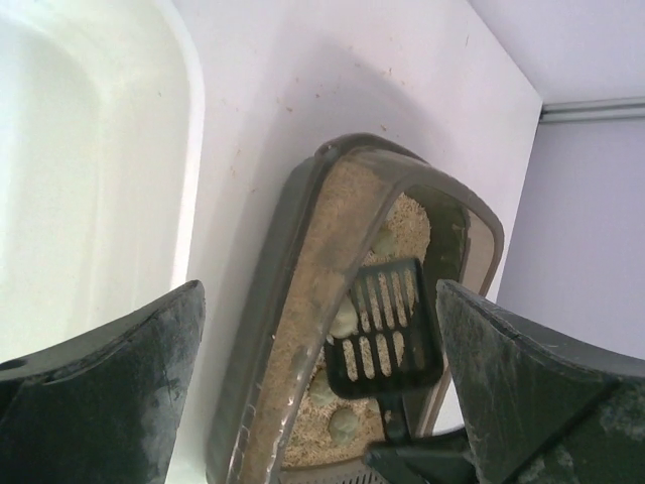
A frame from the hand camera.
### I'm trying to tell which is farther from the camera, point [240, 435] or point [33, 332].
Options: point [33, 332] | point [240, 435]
point [240, 435]

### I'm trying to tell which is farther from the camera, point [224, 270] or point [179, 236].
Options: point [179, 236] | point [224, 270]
point [224, 270]

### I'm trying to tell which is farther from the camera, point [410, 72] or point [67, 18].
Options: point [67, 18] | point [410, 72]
point [410, 72]

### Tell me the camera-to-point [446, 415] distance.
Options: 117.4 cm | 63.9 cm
63.9 cm

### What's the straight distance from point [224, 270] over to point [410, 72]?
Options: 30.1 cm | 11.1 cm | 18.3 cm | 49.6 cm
30.1 cm

